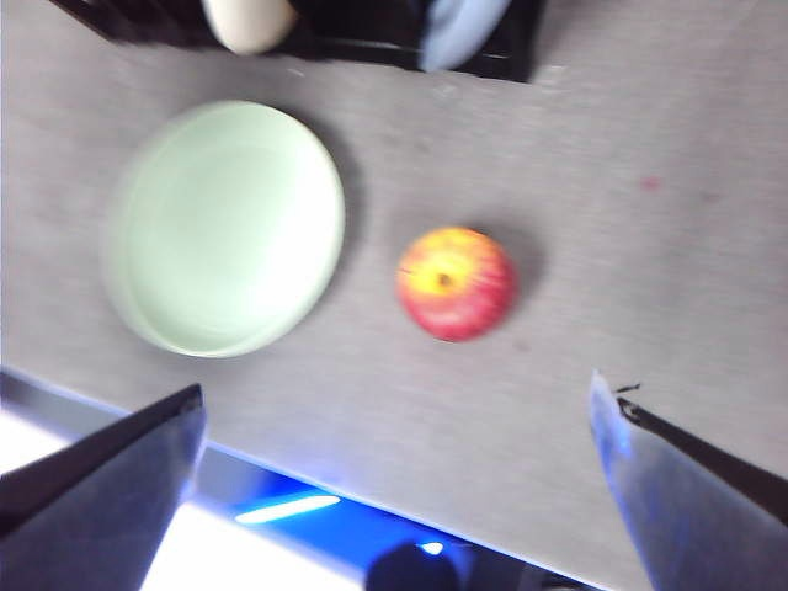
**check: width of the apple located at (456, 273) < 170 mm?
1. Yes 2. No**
1.

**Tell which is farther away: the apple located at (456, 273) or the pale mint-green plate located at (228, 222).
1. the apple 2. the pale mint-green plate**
2.

